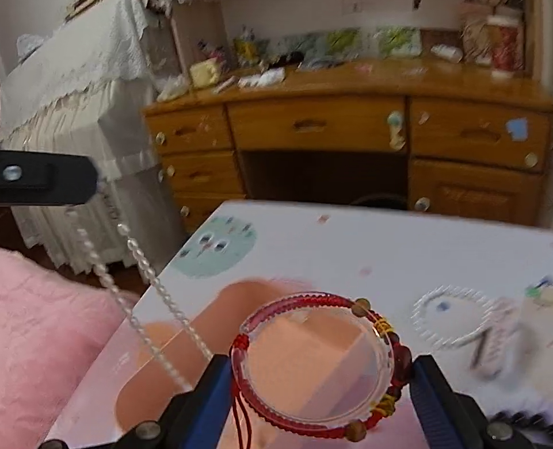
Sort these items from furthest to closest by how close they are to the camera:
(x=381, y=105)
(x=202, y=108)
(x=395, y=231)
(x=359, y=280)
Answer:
(x=202, y=108), (x=381, y=105), (x=395, y=231), (x=359, y=280)

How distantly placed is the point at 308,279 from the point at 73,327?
48.4cm

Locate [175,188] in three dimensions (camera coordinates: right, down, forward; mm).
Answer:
(-366, -134, 1236)

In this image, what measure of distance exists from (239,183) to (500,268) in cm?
87.5

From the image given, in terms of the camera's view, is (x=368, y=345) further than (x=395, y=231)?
No

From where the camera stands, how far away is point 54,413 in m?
0.447

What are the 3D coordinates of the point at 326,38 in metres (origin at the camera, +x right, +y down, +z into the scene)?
(0.167, -0.718, 1.210)

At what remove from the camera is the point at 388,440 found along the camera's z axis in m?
0.205

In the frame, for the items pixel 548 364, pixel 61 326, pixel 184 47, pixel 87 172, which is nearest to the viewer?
pixel 87 172

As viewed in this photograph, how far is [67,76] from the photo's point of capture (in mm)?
1218

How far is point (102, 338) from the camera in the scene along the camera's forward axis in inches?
21.87

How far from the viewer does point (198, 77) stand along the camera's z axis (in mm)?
1083

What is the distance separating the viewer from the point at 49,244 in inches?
67.53

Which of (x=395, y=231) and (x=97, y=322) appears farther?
(x=97, y=322)

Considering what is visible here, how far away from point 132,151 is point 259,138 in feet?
1.747

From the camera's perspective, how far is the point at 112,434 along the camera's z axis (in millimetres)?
252

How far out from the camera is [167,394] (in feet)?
0.879

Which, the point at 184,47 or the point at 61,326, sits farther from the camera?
the point at 184,47

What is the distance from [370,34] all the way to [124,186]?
41.01 inches

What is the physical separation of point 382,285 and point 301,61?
106.9cm

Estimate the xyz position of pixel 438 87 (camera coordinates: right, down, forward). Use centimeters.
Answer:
(34.3, -31.4, 67.6)

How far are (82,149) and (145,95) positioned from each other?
12.57 inches

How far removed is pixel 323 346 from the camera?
0.930 feet
